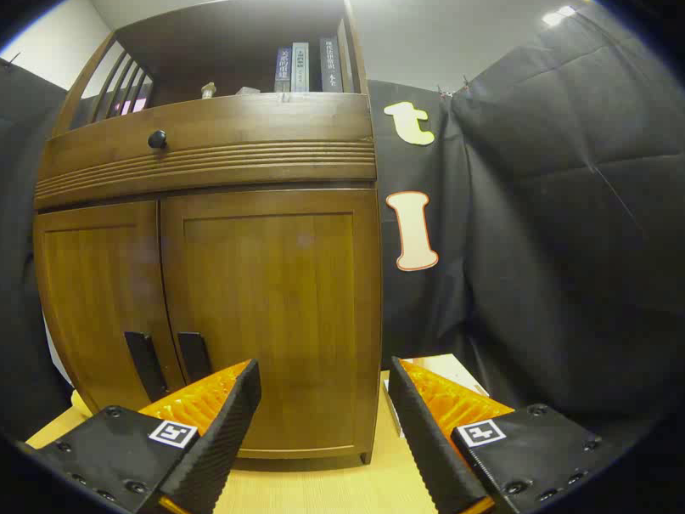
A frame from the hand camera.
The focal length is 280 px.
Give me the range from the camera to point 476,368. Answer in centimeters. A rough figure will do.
About 89 cm.
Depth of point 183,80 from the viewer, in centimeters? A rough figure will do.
About 55 cm.
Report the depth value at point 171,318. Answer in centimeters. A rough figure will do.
About 29 cm.
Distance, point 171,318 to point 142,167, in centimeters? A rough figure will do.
About 22 cm.
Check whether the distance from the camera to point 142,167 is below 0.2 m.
No.
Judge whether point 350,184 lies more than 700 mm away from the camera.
No.
